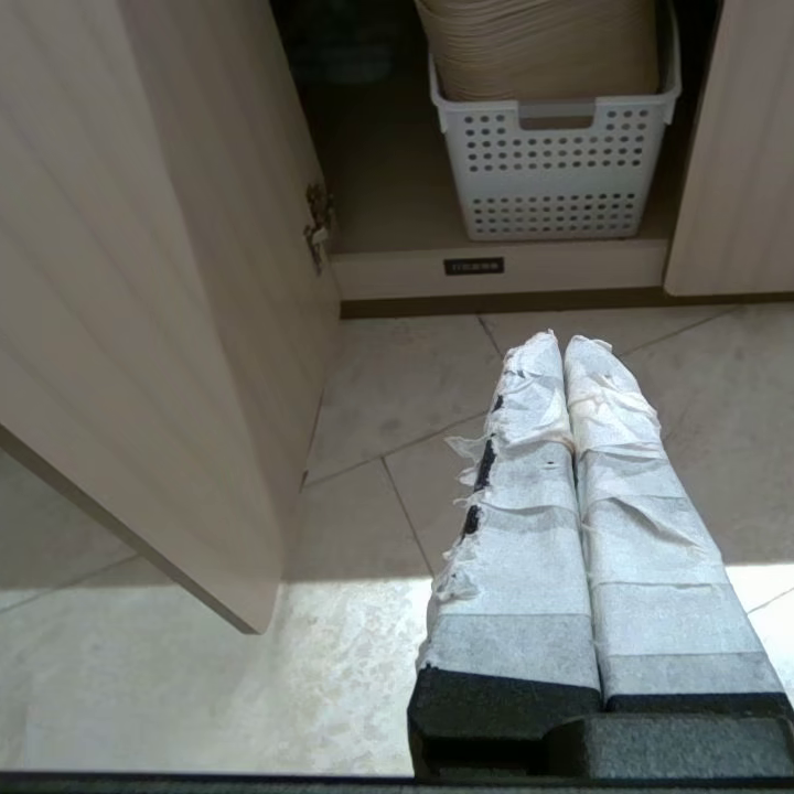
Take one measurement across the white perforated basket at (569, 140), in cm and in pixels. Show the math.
Actual span ≈ 23.6 cm
Opposite edges: (450, 158), (665, 127)
Apparent span = √((665 - 450)² + (158 - 127)²) = 217 px
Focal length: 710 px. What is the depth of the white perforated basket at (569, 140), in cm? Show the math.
Distance from the camera = focal length · actual span / apparent span = 710 · 23.6 / 217 = 77.2 cm
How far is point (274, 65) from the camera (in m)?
0.679
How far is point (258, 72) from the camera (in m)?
0.636
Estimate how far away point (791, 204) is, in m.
0.757
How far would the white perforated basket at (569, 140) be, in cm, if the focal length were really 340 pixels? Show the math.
Distance from the camera = focal length · actual span / apparent span = 340 · 23.6 / 217 = 37.0 cm
